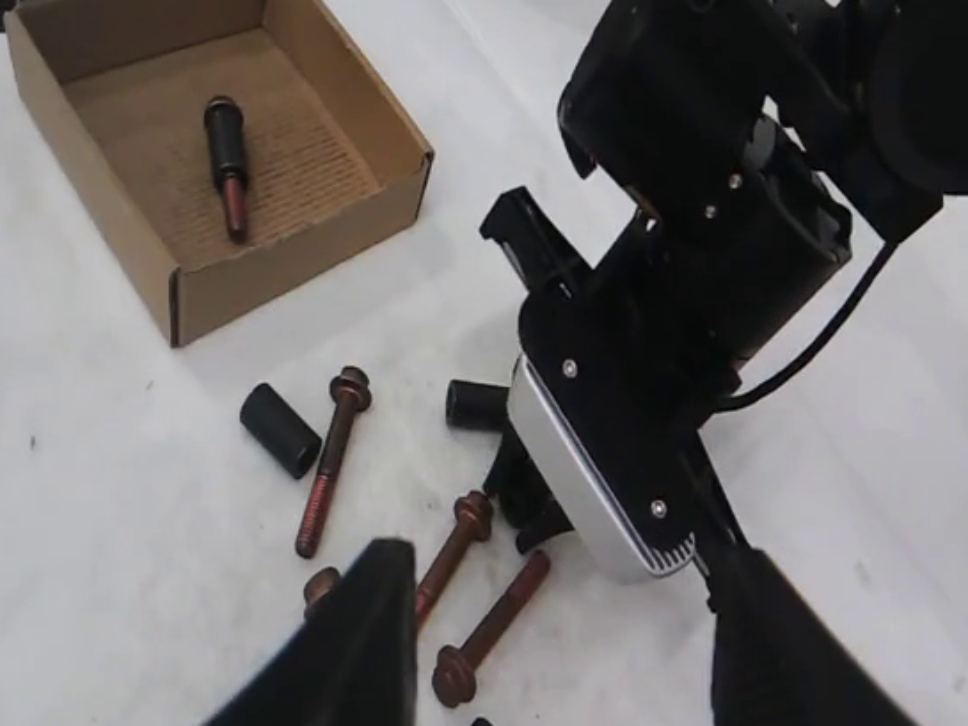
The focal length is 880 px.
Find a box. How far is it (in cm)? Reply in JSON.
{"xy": [98, 157], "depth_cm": 33.3}
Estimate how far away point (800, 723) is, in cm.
8.6
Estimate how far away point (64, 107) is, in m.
0.348
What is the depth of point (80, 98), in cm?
39.7
